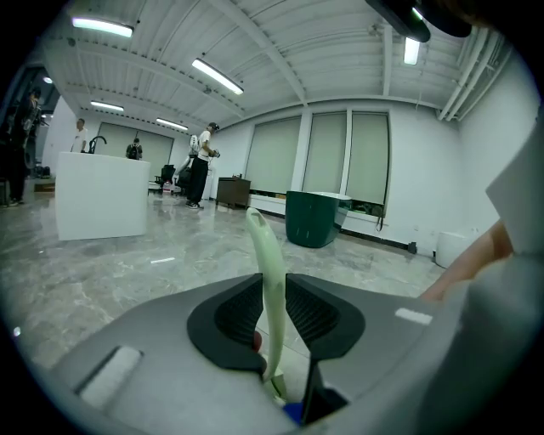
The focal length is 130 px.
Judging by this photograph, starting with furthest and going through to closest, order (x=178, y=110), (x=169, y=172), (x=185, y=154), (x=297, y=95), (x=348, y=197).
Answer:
(x=185, y=154)
(x=169, y=172)
(x=178, y=110)
(x=297, y=95)
(x=348, y=197)

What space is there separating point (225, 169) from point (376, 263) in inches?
170.62

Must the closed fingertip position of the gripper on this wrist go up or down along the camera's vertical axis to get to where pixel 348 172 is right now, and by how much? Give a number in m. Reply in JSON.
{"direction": "up", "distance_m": 0.845}

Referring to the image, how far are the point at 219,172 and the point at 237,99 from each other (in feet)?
7.67

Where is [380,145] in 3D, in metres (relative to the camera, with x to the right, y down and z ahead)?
(1.997, -1.290, 1.827)

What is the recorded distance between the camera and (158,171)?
4.28m

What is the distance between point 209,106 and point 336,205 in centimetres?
438.4

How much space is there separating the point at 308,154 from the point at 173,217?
275.6 cm

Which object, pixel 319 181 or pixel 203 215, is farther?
pixel 319 181

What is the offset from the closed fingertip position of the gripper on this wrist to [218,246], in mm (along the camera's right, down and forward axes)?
(-420, 191, 786)

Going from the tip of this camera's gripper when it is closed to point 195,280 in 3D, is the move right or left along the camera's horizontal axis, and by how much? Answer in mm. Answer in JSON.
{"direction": "left", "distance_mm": 366}

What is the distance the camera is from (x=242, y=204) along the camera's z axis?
10.464 feet

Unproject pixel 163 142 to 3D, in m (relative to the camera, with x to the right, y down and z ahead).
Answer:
(-4.737, -3.087, 4.041)

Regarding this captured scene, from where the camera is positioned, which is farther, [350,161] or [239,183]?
[239,183]

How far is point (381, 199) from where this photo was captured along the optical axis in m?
1.91

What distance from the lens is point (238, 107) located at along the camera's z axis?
2928 mm

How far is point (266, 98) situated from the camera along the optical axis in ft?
8.21

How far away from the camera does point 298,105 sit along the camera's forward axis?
8.250ft

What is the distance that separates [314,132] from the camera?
2.52 m

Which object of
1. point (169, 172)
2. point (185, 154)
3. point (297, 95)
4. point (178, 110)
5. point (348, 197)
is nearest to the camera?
point (348, 197)

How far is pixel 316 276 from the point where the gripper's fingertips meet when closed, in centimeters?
73.0

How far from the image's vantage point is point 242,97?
252.9cm

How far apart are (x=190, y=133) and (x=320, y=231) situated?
21.805 feet

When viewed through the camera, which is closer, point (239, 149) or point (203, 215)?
point (203, 215)

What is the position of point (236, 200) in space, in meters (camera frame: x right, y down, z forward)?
(-0.897, -0.317, 2.995)

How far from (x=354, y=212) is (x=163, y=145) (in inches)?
280.38

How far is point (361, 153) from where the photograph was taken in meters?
2.03
